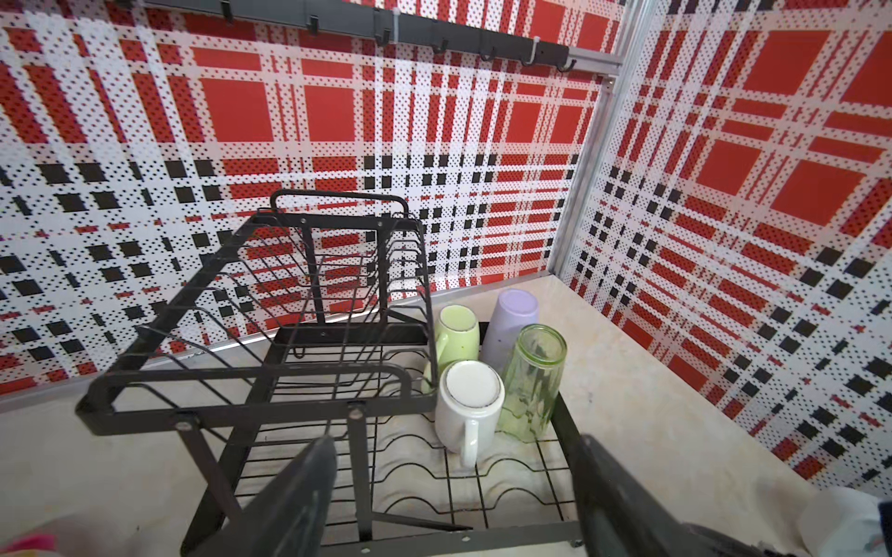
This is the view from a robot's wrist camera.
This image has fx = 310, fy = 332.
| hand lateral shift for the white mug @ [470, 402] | Right: 2.4 cm |
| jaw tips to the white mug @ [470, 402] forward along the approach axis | 20.7 cm |
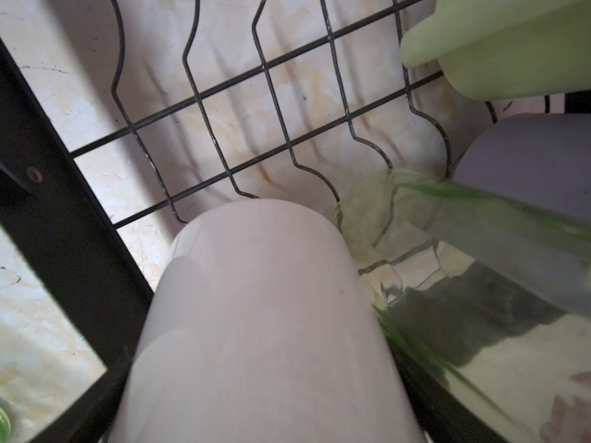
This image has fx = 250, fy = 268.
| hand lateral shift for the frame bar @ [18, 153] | Left: 8.9 cm |
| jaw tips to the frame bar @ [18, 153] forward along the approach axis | 2.7 cm |
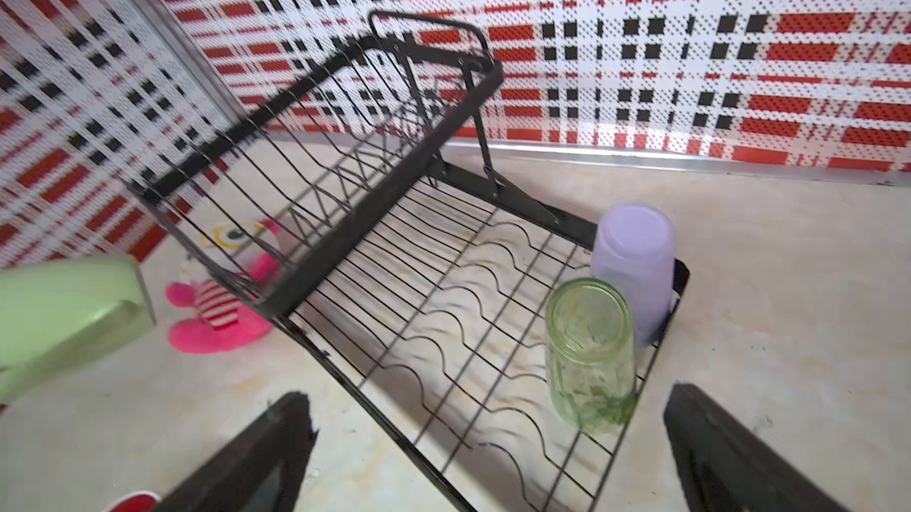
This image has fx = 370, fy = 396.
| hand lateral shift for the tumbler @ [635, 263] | Right: 11.9 cm |
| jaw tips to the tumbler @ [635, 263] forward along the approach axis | 19.0 cm |
